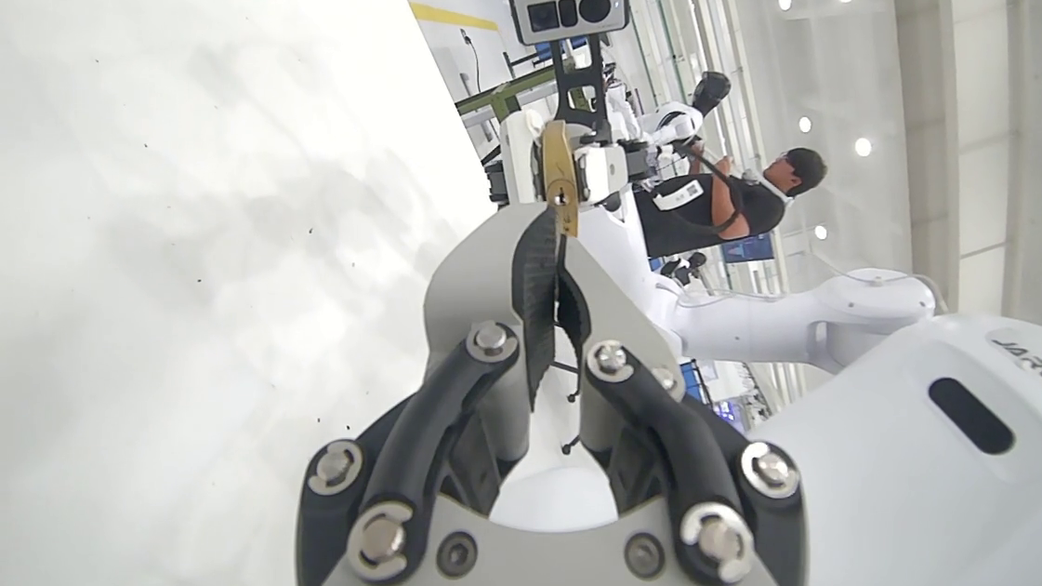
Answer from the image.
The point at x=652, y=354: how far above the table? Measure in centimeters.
It's 21.6 centimetres up.

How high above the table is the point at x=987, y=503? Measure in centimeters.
It's 37.3 centimetres up.

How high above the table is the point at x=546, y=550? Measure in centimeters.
It's 19.6 centimetres up.

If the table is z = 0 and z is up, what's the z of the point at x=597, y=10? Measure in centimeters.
Its height is 23.4 centimetres.

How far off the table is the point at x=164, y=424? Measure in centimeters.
It's 0.0 centimetres up.

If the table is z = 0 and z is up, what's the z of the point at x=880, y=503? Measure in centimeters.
Its height is 32.1 centimetres.

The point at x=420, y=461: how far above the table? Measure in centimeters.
Its height is 17.7 centimetres.

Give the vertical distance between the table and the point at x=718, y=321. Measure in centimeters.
Its height is 28.1 centimetres.

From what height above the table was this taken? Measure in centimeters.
It's 22.1 centimetres up.

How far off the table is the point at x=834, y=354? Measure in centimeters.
Its height is 39.8 centimetres.

